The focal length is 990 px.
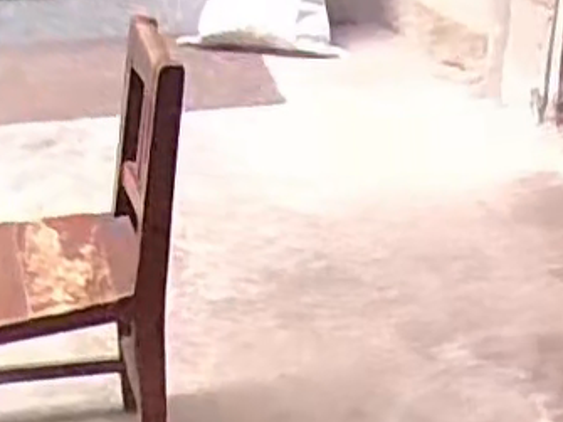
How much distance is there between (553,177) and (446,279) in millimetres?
386

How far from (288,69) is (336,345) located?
48.05 inches

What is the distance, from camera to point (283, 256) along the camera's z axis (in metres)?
1.738

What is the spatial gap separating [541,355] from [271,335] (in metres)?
0.416

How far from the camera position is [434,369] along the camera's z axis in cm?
144.0

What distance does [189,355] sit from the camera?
1483 millimetres

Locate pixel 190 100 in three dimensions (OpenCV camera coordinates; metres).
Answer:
(-0.217, -0.265, 2.382)

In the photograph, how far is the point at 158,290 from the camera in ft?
3.680

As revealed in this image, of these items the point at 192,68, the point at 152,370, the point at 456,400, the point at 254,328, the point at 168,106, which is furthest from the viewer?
the point at 192,68

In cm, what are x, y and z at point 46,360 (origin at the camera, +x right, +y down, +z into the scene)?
(-32.3, 20.5, 134.6)

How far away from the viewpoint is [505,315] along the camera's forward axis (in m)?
1.563

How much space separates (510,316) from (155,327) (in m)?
0.657

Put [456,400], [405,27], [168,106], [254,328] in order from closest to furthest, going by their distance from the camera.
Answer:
1. [168,106]
2. [456,400]
3. [254,328]
4. [405,27]

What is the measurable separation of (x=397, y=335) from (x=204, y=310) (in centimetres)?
32.1

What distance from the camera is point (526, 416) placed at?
1.334 metres

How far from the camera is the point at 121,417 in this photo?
140.8 centimetres

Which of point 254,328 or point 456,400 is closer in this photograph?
point 456,400

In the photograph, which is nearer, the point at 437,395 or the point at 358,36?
the point at 437,395

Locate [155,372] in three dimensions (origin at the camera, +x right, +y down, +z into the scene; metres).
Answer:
(-0.151, 0.193, 1.173)

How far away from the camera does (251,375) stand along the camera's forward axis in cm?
143.2

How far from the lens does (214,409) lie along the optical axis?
4.349 feet

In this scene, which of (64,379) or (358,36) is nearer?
(64,379)

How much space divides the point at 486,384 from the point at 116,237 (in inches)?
22.33
